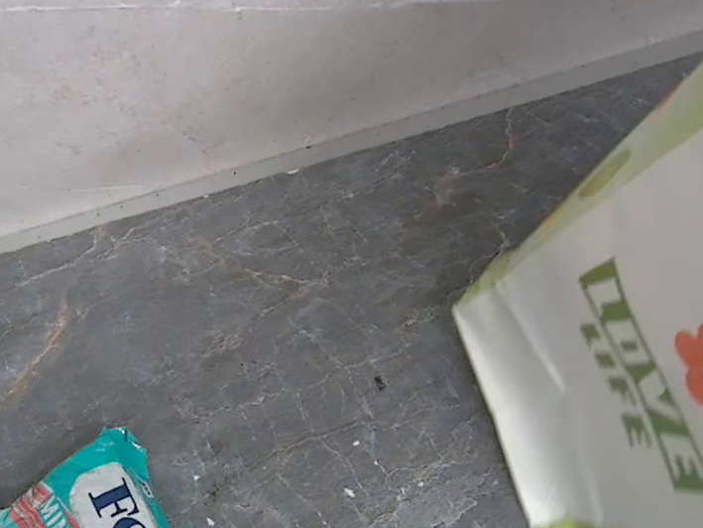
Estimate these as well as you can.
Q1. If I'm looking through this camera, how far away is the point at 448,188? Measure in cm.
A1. 47.9 centimetres

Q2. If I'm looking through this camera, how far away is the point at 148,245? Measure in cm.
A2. 43.2 centimetres

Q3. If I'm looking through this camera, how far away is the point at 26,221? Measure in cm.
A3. 44.5 centimetres

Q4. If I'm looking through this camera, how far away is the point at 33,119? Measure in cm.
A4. 40.7 centimetres

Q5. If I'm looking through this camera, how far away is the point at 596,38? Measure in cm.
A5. 57.5 centimetres

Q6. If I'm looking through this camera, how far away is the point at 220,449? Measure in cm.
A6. 34.7 centimetres

